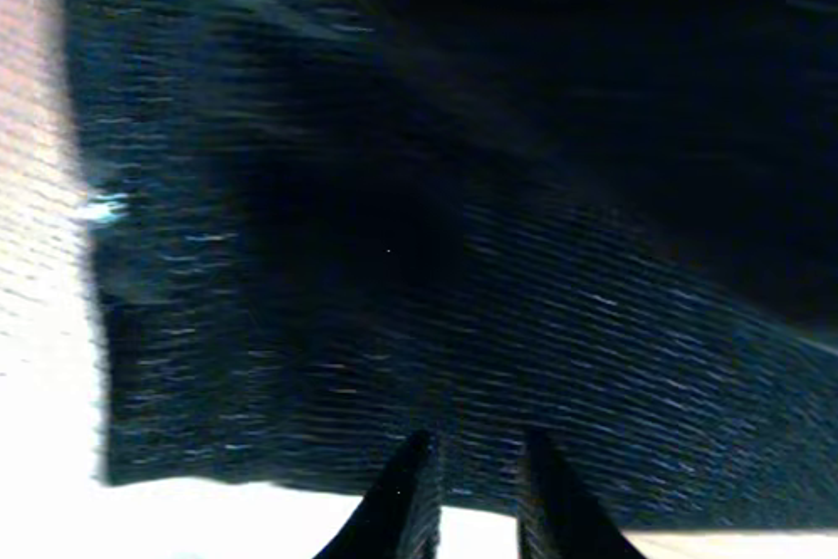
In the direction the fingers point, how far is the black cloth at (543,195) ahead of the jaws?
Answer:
Around 76 millimeters
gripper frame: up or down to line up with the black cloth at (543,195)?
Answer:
Up
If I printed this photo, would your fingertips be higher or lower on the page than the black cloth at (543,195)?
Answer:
Lower
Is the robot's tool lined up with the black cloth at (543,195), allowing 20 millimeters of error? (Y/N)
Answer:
N
